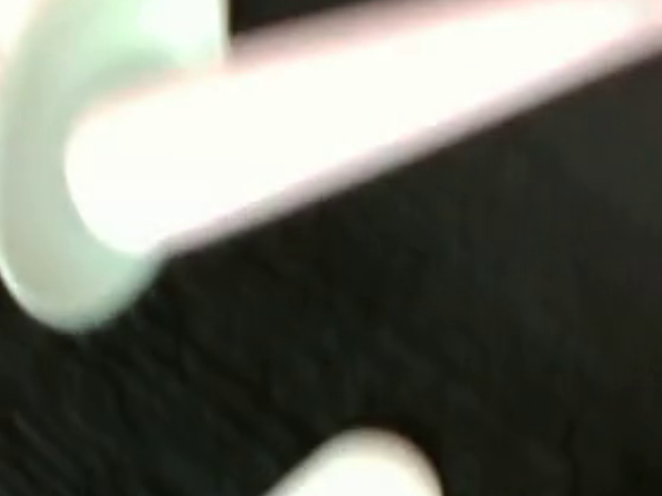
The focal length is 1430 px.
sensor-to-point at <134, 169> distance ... 9 inches
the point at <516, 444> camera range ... 9 inches
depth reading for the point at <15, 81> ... 9 inches
